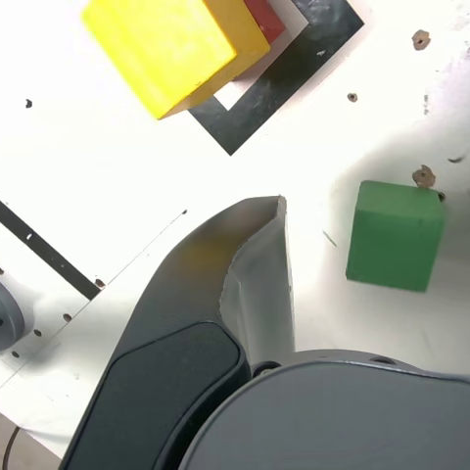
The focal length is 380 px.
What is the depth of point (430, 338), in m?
0.25
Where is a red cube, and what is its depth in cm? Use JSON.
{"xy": [266, 18], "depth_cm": 18.3}
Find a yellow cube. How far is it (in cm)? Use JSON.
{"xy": [166, 49], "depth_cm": 12.1}
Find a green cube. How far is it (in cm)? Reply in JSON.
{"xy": [395, 236], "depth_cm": 17.7}
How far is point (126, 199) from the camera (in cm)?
25.6
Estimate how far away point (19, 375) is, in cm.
40.5
